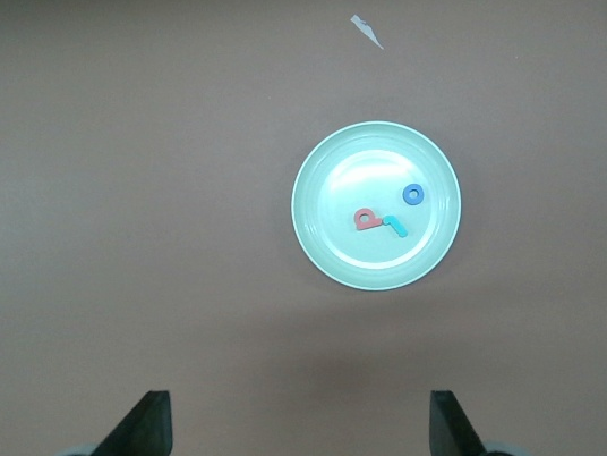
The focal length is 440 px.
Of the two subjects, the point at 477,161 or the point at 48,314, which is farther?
the point at 48,314

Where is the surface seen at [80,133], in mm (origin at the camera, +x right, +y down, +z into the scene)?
(-285, -121, 580)

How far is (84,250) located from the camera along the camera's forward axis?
585 mm

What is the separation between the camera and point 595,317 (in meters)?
0.507

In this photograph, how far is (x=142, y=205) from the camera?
1.881ft

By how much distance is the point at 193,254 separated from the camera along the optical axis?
567mm

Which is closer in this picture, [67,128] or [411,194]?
[411,194]

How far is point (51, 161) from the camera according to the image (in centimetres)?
58.7

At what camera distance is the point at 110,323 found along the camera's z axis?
583mm

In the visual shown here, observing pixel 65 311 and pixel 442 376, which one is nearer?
pixel 442 376

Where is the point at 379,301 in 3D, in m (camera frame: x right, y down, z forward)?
(0.095, 0.091, 0.539)

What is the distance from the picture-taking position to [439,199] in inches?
20.25

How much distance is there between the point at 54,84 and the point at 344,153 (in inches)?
15.16

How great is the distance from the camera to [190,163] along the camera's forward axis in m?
0.564

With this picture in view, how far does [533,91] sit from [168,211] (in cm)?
47.4

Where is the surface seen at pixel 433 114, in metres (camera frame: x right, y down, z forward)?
(0.158, -0.138, 0.525)

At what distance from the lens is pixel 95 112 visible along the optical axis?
0.577m

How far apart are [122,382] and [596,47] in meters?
0.722

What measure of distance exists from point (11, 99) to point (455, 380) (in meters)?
0.671

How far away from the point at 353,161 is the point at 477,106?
0.536 feet

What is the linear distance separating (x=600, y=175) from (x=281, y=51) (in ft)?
1.361
